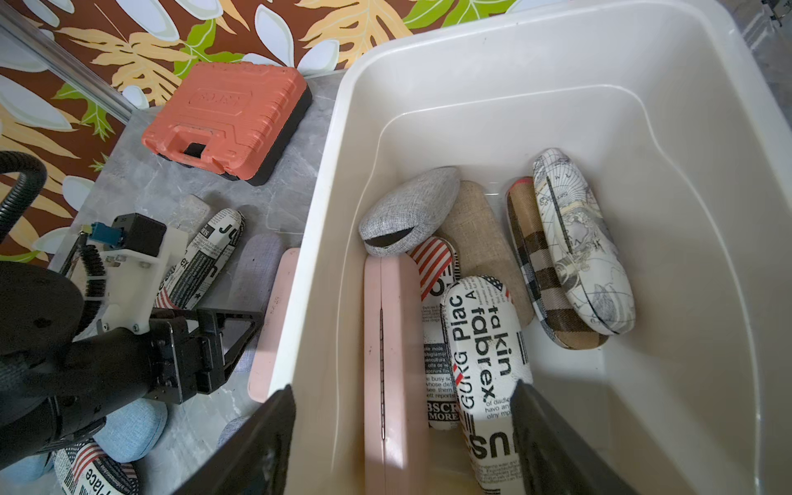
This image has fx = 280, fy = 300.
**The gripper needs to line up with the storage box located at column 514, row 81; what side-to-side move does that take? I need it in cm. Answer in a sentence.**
The lateral move that lines the hand up with the storage box located at column 514, row 81 is 9.1 centimetres right.

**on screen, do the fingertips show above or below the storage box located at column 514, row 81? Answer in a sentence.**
The fingertips appear below the storage box located at column 514, row 81 in the image.

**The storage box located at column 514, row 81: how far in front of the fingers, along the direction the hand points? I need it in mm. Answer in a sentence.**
Projected onto the approach axis, the distance from the fingertips to the storage box located at column 514, row 81 comes to 184 millimetres.

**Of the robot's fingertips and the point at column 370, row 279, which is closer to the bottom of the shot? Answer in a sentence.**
The robot's fingertips are nearer the bottom of the shot than the point at column 370, row 279.

